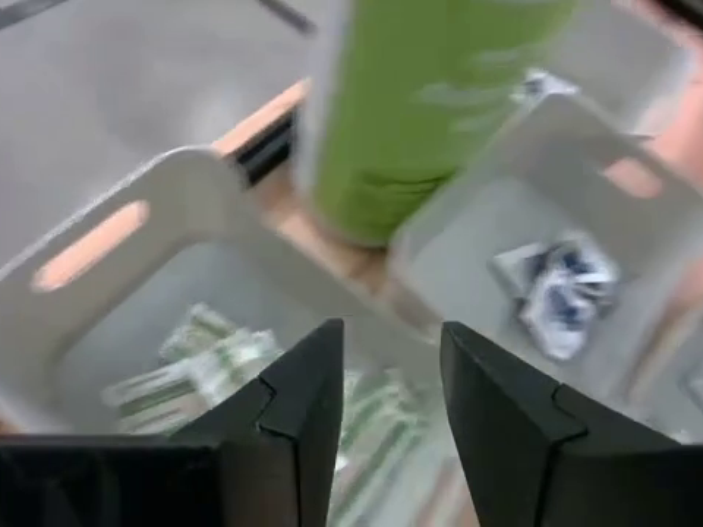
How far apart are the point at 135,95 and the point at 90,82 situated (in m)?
0.134

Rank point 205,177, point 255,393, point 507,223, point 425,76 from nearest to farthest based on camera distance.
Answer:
point 255,393 → point 425,76 → point 205,177 → point 507,223

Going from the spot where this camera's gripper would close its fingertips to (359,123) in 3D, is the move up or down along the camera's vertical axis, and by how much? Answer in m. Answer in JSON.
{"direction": "up", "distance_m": 0.086}

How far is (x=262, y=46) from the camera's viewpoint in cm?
159.4

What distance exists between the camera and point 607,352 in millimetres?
302

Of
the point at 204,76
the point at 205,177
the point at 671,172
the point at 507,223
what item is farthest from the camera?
the point at 204,76

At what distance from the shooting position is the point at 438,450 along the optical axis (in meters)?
0.264

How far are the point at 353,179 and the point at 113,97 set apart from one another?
1.388 meters

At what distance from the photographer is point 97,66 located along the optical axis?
1417 mm

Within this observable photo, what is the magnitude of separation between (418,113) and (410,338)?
107 mm

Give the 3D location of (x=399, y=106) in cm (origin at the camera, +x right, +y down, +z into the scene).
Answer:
(2.1, -6.9, 20.7)

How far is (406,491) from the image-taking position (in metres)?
0.251

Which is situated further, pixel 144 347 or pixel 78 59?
pixel 78 59

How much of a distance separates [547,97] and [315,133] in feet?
0.511

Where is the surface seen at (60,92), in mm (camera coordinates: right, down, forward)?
(-828, -486, 1349)

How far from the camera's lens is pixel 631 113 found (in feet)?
1.294

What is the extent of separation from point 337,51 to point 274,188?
135 mm

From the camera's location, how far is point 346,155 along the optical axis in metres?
0.247

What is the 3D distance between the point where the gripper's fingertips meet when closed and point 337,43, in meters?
0.150

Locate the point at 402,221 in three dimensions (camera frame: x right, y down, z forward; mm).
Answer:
(30, -25, 286)

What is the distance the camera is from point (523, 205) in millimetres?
360

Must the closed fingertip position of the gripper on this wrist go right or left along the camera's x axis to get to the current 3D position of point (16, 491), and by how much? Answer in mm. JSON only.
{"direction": "left", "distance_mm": 36}

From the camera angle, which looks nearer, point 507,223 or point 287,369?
point 287,369

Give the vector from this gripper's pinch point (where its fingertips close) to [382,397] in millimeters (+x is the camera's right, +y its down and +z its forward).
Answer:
(6, 54, 153)

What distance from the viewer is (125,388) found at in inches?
9.62

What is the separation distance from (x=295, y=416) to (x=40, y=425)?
17.2 cm

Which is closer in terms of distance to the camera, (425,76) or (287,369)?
(287,369)
